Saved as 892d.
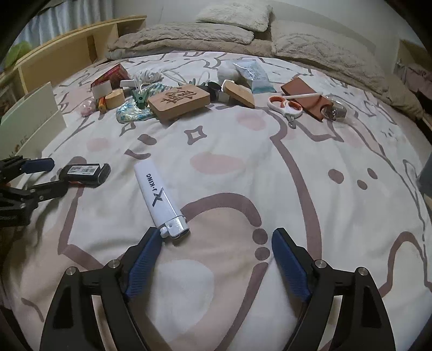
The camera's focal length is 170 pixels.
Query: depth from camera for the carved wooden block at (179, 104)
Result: It's 0.189 meters away.
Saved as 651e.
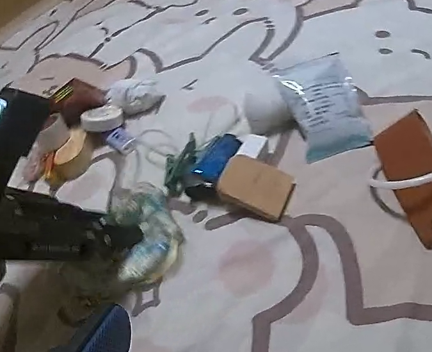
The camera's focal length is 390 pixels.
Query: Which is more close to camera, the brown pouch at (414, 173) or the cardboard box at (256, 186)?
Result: Going with the brown pouch.
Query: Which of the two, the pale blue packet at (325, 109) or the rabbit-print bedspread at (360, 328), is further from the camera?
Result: The pale blue packet, I'd say.
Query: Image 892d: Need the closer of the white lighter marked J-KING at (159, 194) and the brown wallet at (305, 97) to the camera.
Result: The white lighter marked J-KING.
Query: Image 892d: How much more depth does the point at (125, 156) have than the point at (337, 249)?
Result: Roughly 0.058 meters farther from the camera.
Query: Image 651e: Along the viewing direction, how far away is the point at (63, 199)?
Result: It's about 0.415 meters away.
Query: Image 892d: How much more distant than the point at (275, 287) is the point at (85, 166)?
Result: Close to 0.053 meters.
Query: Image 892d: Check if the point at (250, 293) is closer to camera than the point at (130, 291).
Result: No
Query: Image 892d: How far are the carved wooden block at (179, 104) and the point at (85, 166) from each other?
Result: Best guess: 0.136 meters.
